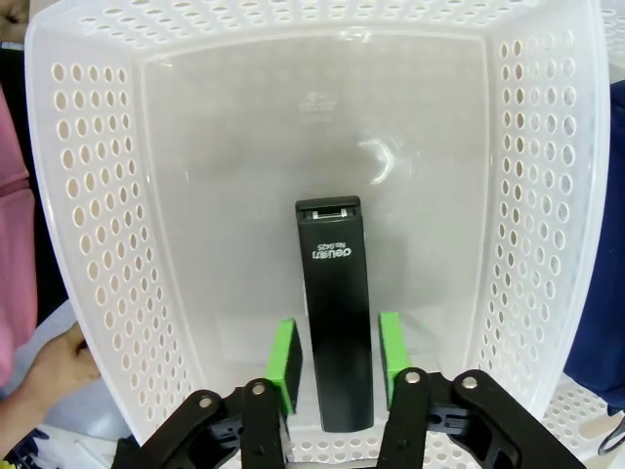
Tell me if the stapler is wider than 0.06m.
no
